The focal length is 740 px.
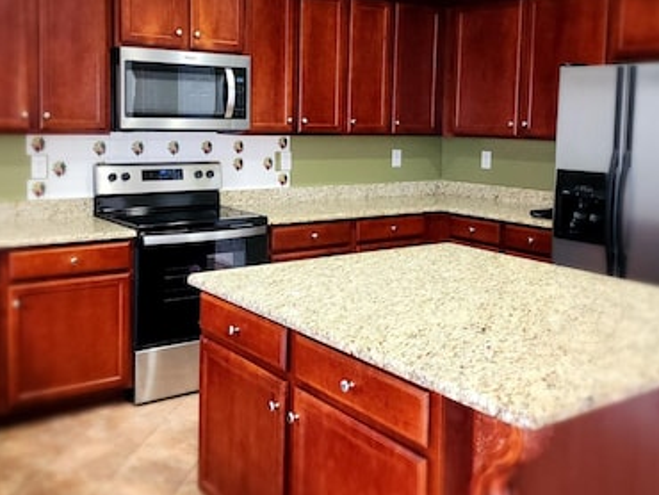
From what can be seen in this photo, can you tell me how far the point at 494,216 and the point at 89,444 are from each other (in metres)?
1.99

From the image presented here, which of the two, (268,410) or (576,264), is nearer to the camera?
(268,410)

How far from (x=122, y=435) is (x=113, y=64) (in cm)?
142

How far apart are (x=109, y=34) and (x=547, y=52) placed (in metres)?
1.81

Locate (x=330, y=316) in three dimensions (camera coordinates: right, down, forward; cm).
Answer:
(0, 15, 166)

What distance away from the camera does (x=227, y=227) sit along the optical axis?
3138 millimetres

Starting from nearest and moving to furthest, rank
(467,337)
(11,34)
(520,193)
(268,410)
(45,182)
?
(467,337)
(268,410)
(11,34)
(45,182)
(520,193)

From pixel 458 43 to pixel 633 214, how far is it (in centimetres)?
167

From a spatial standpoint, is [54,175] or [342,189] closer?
[54,175]

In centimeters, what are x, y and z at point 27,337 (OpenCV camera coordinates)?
(-111, 33, 278)

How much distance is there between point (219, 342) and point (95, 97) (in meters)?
1.31

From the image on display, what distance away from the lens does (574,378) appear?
4.19 ft

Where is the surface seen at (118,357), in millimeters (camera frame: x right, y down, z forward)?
(-836, 429, 2992)

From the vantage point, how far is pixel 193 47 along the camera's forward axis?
309cm

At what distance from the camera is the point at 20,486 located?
2430 mm

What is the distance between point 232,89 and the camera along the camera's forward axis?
3.20 m

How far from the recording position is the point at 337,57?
368 centimetres

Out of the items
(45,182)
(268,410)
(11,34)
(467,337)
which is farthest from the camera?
(45,182)

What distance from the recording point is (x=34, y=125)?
2.68 m

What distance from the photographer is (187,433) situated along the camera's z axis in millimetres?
2829

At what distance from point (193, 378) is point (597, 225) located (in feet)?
5.67

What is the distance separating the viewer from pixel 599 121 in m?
2.58

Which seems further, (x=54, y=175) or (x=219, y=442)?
(x=54, y=175)
